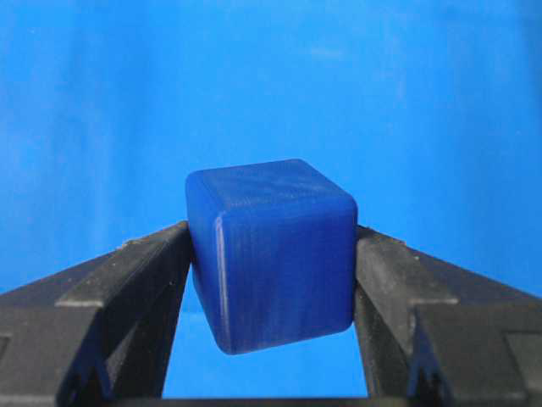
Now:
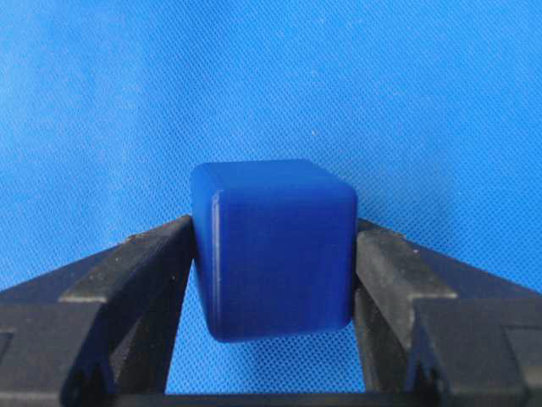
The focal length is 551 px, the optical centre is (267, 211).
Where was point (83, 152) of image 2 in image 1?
[72, 167]
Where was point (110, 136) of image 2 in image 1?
[86, 159]
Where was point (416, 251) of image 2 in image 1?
on the gripper
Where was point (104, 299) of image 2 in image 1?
on the gripper
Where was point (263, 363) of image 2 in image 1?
hidden
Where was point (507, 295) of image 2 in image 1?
on the gripper
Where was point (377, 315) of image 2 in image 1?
on the gripper
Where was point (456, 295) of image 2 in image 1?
on the gripper
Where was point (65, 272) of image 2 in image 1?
on the gripper
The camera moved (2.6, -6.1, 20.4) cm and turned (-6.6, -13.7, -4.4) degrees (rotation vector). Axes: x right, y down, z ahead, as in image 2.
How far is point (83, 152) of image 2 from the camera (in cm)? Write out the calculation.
In image 1: (72, 167)
Lens distortion: small
Corrected for the turn = (72, 167) rotated by (6.6, 13.7, 4.4) degrees = (215, 97)
Shift in x = 215 − 83 = 132 px
Pixels from centre = 215 − 267 = -52 px
Depth = (focal length × move right − pixels from centre × move ahead) ÷ shift = (551 × 2.6 − (-52) × 20.4) ÷ 132 = (1432.6 − (-1060.8)) ÷ 132 = 2493.4 ÷ 132 = 18.9 cm
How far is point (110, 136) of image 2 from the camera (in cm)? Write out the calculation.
In image 1: (86, 159)
Lens distortion: small
Corrected for the turn = (86, 159) rotated by (6.6, 13.7, 4.4) degrees = (229, 89)
Shift in x = 229 − 110 = 119 px
Pixels from centre = 229 − 267 = -38 px
Depth = (focal length × move right − pixels from centre × move ahead) ÷ shift = (551 × 2.6 − (-38) × 20.4) ÷ 119 = (1432.6 − (-775.2)) ÷ 119 = 2207.8 ÷ 119 = 18.6 cm
